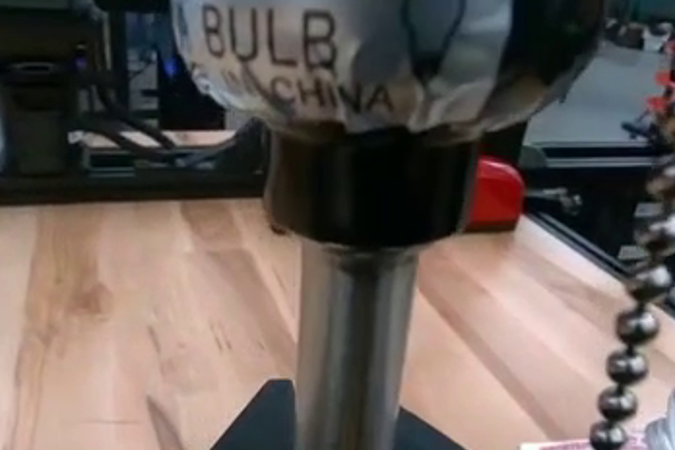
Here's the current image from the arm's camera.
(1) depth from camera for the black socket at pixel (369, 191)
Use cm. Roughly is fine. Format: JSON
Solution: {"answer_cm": 6}
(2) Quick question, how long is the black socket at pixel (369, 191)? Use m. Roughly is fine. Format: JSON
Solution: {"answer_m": 0.02}
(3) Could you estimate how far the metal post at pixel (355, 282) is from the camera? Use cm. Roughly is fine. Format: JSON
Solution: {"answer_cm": 6}
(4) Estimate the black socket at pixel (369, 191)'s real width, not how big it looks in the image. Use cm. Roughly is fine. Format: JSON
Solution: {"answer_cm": 1}
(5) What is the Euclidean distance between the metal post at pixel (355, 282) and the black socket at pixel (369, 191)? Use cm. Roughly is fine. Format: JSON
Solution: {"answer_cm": 1}
